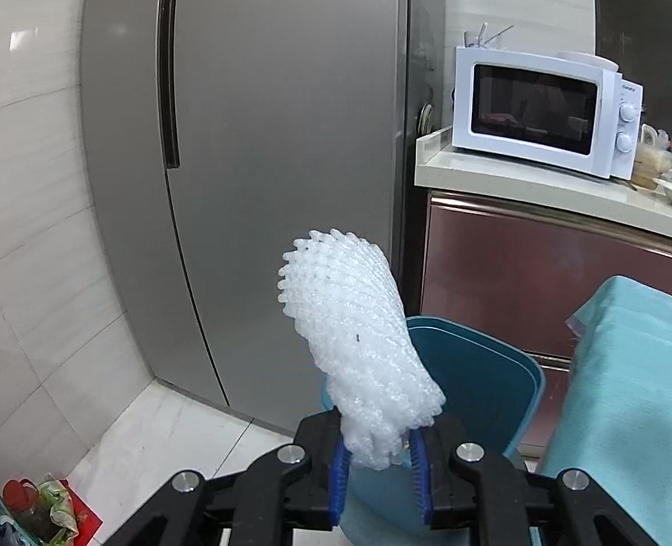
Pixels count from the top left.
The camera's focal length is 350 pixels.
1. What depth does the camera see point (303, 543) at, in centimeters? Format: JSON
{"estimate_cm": 71}
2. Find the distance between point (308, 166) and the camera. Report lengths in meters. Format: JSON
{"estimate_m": 0.59}
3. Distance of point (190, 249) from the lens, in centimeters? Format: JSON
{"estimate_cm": 80}
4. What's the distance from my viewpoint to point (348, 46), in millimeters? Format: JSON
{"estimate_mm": 469}
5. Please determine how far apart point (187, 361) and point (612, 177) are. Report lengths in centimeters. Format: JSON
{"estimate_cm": 136}
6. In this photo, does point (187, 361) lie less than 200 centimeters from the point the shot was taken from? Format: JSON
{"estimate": true}
